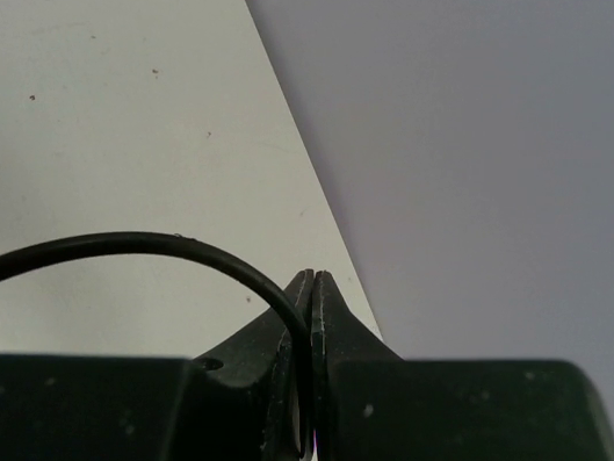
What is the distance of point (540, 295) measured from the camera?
0.580 m

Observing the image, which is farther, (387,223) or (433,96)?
(387,223)

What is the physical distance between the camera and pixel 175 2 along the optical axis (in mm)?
573

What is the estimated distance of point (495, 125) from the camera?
1.773ft

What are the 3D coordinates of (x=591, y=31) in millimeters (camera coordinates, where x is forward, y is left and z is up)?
(453, -296, 207)

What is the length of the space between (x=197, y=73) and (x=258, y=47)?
0.448ft

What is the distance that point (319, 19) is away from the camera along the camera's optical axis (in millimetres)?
623

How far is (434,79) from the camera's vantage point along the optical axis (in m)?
0.562

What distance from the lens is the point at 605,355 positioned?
0.557 m

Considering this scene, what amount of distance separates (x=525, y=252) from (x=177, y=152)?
0.448 metres

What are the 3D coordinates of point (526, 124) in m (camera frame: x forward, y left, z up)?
(0.519, -0.259, 0.124)

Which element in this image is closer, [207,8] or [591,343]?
[591,343]

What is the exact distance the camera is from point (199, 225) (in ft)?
1.724

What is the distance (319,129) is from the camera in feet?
2.248

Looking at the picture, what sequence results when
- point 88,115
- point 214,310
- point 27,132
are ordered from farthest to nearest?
point 214,310
point 88,115
point 27,132

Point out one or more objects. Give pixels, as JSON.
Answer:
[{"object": "cord", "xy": [134, 244]}]

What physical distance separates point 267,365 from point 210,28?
61.8cm

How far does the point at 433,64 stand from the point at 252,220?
0.300 meters
